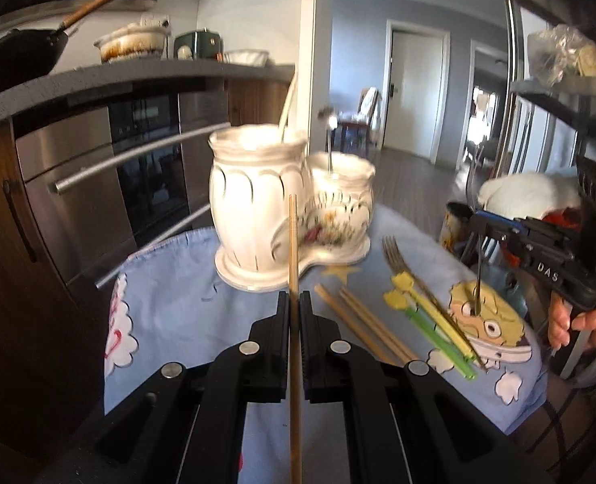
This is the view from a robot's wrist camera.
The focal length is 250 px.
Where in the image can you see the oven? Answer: x=105, y=201
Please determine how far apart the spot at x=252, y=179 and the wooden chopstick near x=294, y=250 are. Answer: I'd say 6.8 cm.
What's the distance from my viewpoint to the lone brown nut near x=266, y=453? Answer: The camera can't see the lone brown nut from here.
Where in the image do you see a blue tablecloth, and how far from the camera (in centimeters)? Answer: x=174, y=310, 21.2 cm
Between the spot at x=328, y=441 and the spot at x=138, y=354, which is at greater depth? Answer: That's the spot at x=138, y=354.
